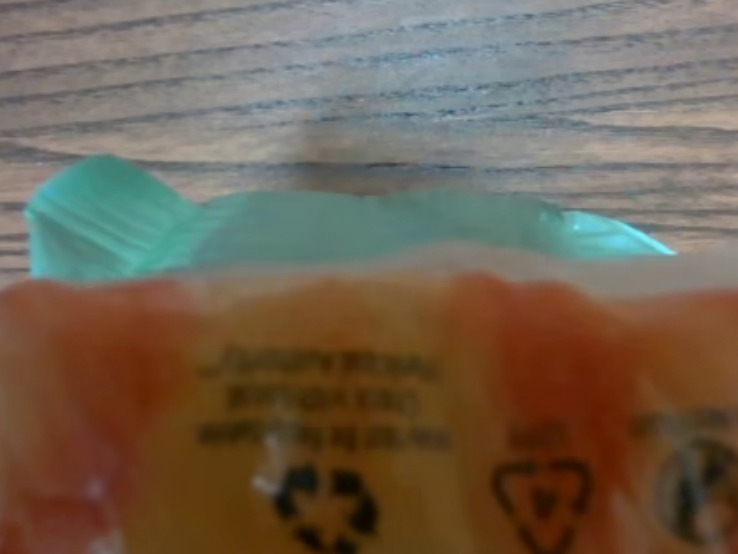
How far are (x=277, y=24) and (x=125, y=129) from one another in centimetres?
4.5

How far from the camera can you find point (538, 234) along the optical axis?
15.0 cm

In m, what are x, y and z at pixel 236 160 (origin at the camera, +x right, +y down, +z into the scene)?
(-0.033, -0.029, 0.149)

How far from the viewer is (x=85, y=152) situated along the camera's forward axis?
0.149 m

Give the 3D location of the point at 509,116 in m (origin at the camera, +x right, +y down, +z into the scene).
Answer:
(0.036, -0.041, 0.145)

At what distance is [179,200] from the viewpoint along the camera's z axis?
0.150m

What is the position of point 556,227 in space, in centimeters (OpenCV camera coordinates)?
(4.9, -1.3, 14.9)

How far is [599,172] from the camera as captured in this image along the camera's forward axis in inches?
5.79

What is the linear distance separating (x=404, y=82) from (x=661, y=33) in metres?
0.067

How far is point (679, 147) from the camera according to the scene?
0.146 m

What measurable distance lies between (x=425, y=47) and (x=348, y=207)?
44 mm

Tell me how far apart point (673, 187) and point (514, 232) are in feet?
0.145

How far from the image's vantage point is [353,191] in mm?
149

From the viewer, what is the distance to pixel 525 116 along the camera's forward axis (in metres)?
0.145

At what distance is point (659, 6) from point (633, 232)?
0.189 ft

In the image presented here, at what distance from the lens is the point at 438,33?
14.3cm

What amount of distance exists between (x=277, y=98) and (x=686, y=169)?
10.7 centimetres

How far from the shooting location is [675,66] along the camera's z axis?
0.142 meters
